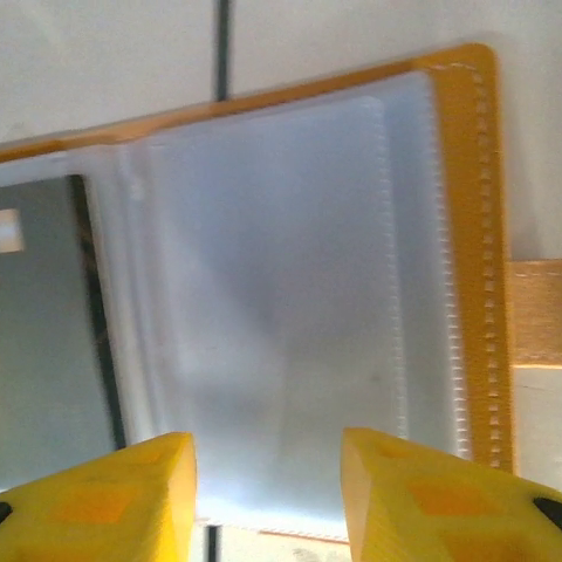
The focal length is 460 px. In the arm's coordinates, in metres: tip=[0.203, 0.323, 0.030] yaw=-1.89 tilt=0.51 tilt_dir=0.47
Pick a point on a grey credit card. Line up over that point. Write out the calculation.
Grey credit card: pixel (13, 245)
Spot straight below the gripper: (286, 431)
Error right in the image ≈ -0.074 m
Error up in the image ≈ 0.043 m
Image right, in the arm's axes = (cos(yaw), sin(yaw)) = (cos(-1.89), sin(-1.89)) = (-0.314, -0.949)
Image up, in the arm's axes = (-sin(yaw), cos(yaw)) = (0.949, -0.314)
Move = error right × image right + error up × image up = -0.074 × (-0.314, -0.949) + 0.043 × (0.949, -0.314) = (0.064, 0.057) m
New position = tip + move = (0.203, 0.323) + (0.064, 0.057) = (0.267, 0.380) m
Distance to move = √(0.064² + 0.057²) = 0.086 m
Lined up to begin with (within 0.02 m)? 0.086 ≥ 0.02, so no
